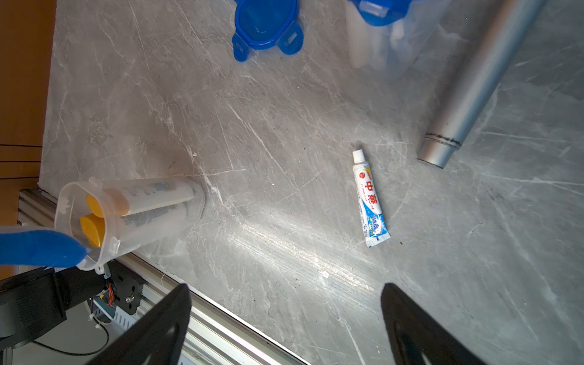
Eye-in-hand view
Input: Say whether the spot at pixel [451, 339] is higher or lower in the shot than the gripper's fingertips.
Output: The spot at pixel [451, 339] is lower in the shot.
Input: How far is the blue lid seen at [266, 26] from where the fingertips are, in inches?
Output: The gap is 11.2 in.
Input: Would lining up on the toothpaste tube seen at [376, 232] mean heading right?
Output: Yes
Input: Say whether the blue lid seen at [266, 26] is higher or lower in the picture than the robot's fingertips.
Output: In the picture, the blue lid seen at [266, 26] appears higher than the robot's fingertips.
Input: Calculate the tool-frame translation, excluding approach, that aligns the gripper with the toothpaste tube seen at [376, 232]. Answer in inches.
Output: You'd move 4.0 in right and 2.7 in down.
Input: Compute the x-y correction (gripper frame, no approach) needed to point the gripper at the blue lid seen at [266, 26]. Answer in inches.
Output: It's 1.0 in left and 5.2 in up in the gripper's frame.
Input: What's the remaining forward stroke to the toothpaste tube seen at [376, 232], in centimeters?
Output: 12.0 cm forward.
